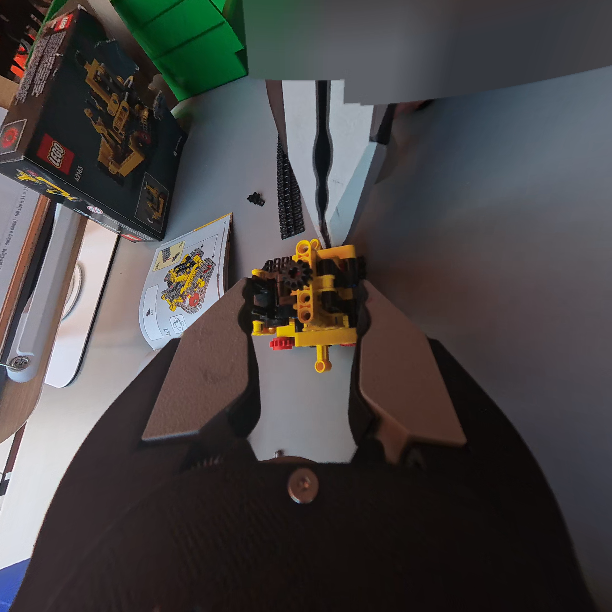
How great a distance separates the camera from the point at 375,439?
69mm

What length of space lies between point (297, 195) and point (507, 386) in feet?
0.647

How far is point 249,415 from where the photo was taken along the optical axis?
7.3 centimetres

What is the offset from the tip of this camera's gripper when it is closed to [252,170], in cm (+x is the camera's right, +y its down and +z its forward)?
(-5.2, -11.9, 10.1)

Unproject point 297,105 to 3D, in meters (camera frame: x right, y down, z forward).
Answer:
(-0.005, -0.108, 0.138)

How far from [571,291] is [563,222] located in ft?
0.129

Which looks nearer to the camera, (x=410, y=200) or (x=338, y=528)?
(x=338, y=528)

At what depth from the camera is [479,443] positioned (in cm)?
6.0

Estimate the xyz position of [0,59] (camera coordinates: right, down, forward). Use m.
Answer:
(-1.498, -1.206, 1.258)

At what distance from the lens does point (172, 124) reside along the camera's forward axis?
0.293m

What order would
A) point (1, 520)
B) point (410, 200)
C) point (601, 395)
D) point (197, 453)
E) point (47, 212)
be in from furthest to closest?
point (1, 520), point (47, 212), point (410, 200), point (601, 395), point (197, 453)

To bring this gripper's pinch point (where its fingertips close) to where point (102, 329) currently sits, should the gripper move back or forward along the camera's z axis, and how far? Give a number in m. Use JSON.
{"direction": "forward", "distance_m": 0.146}

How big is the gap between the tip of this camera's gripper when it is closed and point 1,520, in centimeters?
45.4

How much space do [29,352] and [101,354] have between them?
8.1 cm

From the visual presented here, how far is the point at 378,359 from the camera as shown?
83mm

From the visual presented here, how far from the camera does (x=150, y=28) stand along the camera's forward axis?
25.7 centimetres

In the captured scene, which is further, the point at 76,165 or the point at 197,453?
the point at 76,165

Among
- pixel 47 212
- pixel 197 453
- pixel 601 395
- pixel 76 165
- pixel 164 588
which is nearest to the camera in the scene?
pixel 164 588

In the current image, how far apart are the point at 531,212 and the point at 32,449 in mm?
520

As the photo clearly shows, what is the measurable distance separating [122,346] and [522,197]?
36.4 cm

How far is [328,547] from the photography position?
42 mm

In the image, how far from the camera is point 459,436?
0.062 m

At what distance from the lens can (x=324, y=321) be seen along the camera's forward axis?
0.128 metres

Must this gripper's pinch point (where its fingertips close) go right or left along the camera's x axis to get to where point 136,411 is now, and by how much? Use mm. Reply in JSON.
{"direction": "left", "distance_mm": 44}

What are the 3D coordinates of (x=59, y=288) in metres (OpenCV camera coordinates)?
(-0.226, -0.016, 0.235)

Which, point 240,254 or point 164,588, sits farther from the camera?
point 240,254

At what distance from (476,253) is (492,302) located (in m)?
0.032
